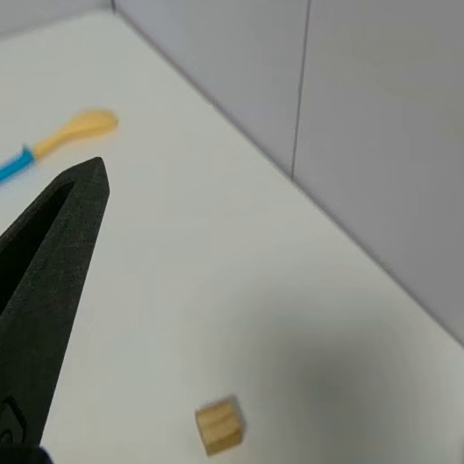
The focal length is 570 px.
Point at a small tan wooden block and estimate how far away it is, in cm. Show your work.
Position in the image: (218, 425)
Edge pixels: (212, 402), (230, 449)
Span in the image = √((230 − 212)² + (449 − 402)²) = 50 px
True span ≈ 3.7 cm
Distance = focal length × true span / span in the image = 570 × 3.7 / 50 = 42.2 cm
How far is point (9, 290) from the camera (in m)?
0.092
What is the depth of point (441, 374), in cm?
46.0
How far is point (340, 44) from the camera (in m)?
0.438
